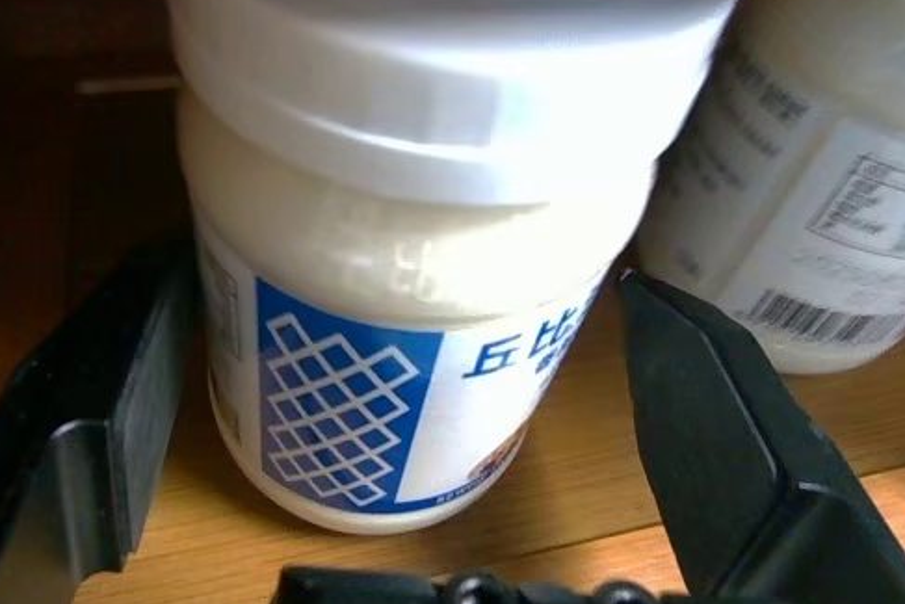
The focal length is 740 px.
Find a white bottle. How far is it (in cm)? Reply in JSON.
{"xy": [448, 23], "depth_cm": 6.0}
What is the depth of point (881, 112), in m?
0.110
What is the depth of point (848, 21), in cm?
11.1
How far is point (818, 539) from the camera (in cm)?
7.0
